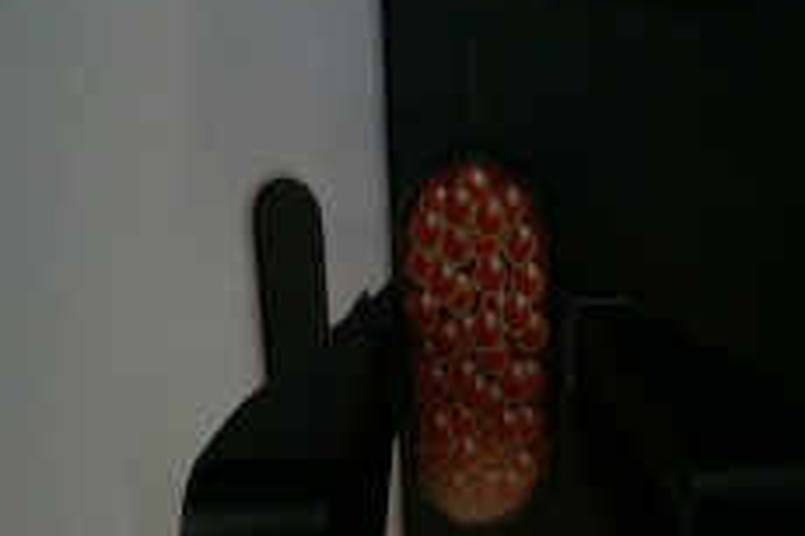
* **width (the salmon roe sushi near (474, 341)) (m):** 0.032
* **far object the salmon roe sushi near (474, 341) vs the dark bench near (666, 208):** dark bench
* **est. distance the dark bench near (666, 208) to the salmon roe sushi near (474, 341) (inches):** 3.2
